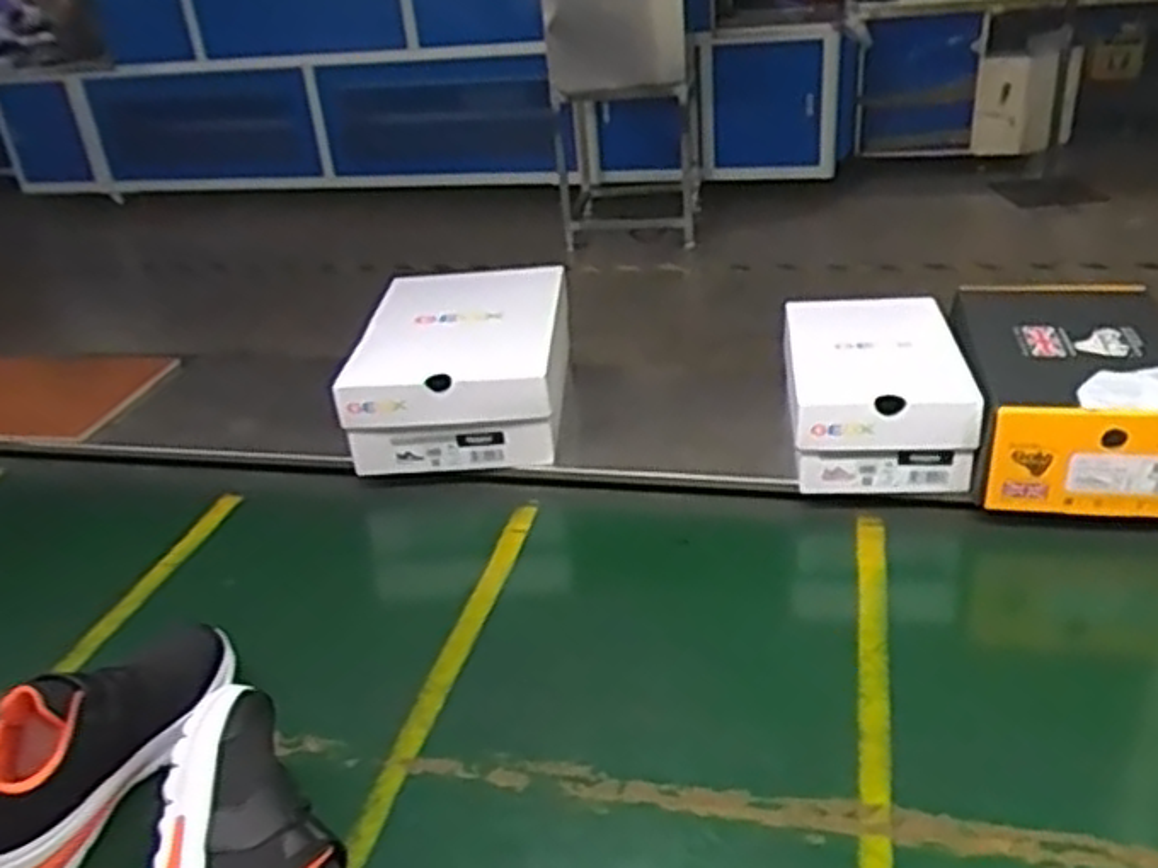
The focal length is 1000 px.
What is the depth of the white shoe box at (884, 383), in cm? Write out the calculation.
Edges: (787, 395), (983, 396)
True size: about 20.9 cm
Size in pixels = sqrt((983 - 787)^2 + (396 - 395)^2) = 196 px
Distance from the camera = focal length * true size / size in pixels = 1000 * 20.9 / 196 = 106.6 cm
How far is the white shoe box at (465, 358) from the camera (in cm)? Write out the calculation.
Edges: (333, 383), (566, 383)
True size: about 28.0 cm
Size in pixels = 566 - 333 = 233 px
Distance from the camera = focal length * true size / size in pixels = 1000 * 28.0 / 233 = 120.2 cm
